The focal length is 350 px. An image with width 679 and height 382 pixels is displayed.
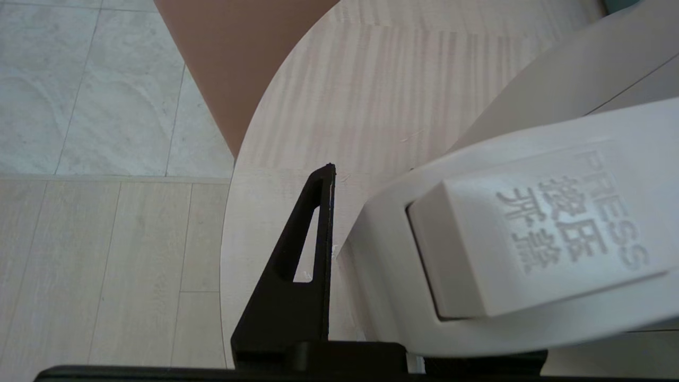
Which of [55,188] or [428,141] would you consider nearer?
[428,141]

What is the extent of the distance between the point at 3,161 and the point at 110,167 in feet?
0.97

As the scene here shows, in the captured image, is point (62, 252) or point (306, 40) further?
point (62, 252)

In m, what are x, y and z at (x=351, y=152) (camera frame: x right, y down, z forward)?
(0.007, -0.031, 0.249)

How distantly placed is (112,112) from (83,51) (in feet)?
0.86

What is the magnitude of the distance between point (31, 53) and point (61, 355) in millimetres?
945

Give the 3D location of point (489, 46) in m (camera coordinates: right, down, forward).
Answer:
(0.126, -0.128, 0.295)

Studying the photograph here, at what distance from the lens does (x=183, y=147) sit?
105.2 cm

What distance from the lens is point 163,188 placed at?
39.60 inches

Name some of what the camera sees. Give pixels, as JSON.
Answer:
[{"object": "PRESS button", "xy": [535, 233]}]

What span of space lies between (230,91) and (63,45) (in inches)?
36.84

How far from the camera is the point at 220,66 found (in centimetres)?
54.9

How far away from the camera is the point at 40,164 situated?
991mm

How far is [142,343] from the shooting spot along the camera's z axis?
2.875 feet

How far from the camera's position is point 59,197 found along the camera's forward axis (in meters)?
0.97

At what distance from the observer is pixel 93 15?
3.858 ft

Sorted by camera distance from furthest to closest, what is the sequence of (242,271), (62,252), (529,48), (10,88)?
1. (10,88)
2. (62,252)
3. (529,48)
4. (242,271)

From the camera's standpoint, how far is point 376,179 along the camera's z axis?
246 mm
